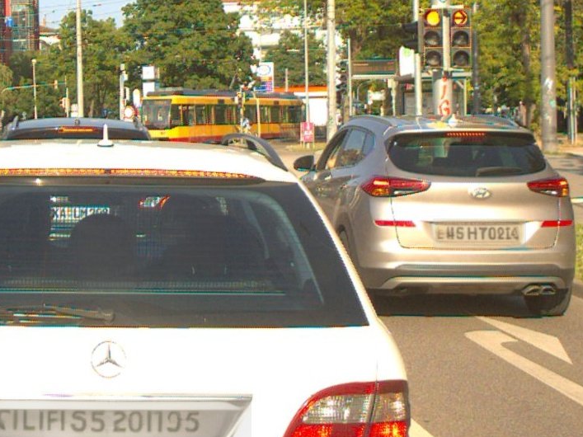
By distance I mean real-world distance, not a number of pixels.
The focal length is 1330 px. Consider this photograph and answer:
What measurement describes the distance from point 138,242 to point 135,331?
559 millimetres

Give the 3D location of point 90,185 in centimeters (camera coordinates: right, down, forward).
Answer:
(-55, -9, 364)

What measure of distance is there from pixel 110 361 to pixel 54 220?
41 cm

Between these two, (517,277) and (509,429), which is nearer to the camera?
(509,429)

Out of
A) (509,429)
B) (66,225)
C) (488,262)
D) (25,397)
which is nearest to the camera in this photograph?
(25,397)

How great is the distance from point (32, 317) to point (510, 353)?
22.4ft

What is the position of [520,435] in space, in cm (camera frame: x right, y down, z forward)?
(115, 105, 708)

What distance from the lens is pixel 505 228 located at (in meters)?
10.9

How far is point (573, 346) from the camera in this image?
396 inches

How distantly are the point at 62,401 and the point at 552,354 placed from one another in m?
7.00

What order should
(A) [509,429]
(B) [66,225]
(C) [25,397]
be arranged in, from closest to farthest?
(C) [25,397]
(B) [66,225]
(A) [509,429]

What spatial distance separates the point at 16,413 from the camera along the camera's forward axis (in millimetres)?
3298

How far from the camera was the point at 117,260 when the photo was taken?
3541mm

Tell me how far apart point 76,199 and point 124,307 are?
15.0 inches

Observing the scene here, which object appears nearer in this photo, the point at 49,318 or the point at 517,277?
the point at 49,318

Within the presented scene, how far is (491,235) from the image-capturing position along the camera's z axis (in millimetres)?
10983

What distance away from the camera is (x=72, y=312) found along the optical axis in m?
3.27

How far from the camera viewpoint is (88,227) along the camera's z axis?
3.53 metres

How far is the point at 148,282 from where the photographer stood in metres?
3.42

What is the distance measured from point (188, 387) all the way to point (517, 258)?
7.76 m

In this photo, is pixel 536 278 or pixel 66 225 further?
pixel 536 278

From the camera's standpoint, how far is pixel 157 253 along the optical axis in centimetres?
339

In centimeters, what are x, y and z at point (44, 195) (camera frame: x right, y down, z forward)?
(-67, -6, 358)
